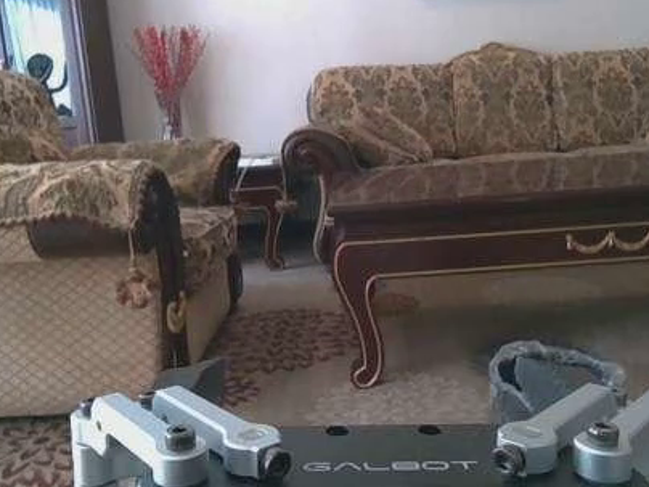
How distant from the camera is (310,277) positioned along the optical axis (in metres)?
2.85

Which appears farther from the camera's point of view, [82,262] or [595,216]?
[595,216]

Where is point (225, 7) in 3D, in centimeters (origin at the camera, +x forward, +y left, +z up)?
(353.3, 55.6, 133.1)

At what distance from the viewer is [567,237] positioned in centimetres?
161.5

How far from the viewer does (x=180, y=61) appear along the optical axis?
138.34 inches

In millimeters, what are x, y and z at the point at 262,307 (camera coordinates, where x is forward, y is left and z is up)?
(2484, 240, -250)

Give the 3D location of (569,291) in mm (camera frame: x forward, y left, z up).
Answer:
(2375, -926, -182)

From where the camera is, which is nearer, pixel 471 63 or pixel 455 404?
pixel 455 404

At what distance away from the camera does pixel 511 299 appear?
2.35 metres

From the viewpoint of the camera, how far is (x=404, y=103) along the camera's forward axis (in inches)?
129.79

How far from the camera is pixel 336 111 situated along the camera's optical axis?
3317mm

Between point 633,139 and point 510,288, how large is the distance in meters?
1.36

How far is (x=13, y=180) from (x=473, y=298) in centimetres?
165.0

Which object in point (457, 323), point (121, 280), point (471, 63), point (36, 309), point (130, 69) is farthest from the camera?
point (130, 69)

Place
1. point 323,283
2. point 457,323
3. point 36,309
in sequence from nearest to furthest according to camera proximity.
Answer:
point 36,309 < point 457,323 < point 323,283

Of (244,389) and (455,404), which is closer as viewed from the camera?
(455,404)

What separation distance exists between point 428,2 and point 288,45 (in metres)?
0.82

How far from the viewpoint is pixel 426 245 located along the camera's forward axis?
1.63 meters

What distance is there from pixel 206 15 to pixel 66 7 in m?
0.75

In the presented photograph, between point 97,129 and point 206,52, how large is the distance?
0.77 metres

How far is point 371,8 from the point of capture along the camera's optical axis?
3507 millimetres

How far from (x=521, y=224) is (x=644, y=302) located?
2.912 feet

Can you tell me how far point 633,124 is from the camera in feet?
10.56
